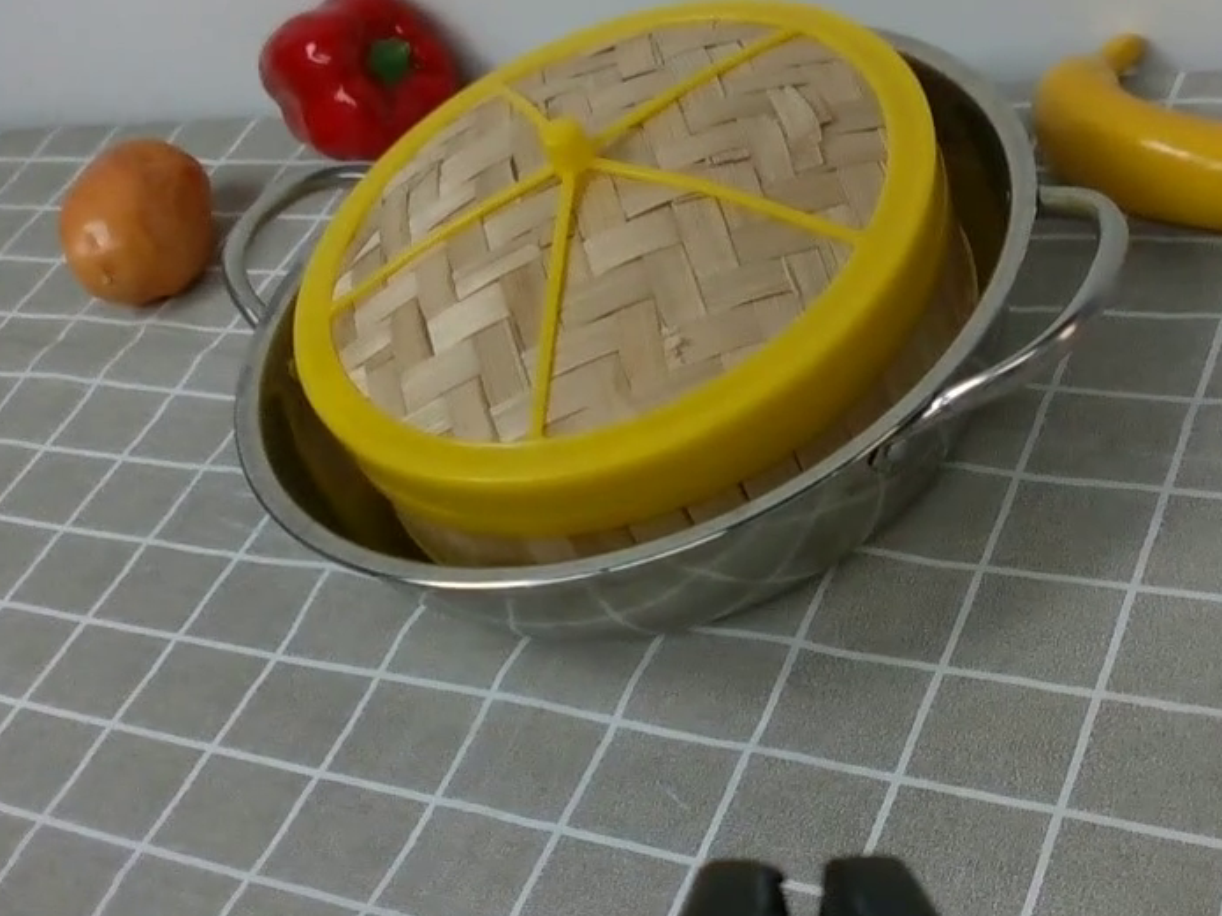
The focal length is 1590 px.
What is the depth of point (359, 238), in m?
0.57
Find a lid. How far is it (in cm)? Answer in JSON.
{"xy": [618, 282], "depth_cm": 50.4}
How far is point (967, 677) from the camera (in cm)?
47.6
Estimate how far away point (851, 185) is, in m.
0.50
